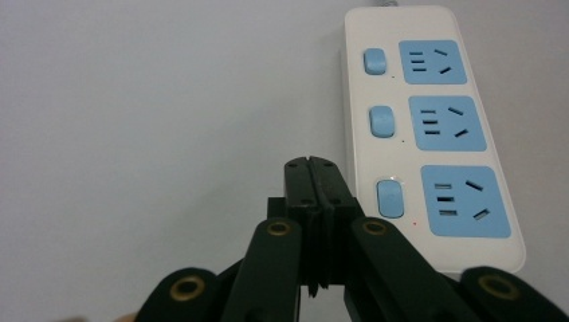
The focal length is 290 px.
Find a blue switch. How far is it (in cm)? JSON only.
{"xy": [389, 193], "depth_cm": 14.0}
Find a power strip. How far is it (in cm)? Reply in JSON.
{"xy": [427, 181], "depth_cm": 14.0}
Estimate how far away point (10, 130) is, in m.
0.20
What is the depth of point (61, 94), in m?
0.22
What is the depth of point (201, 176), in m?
0.18
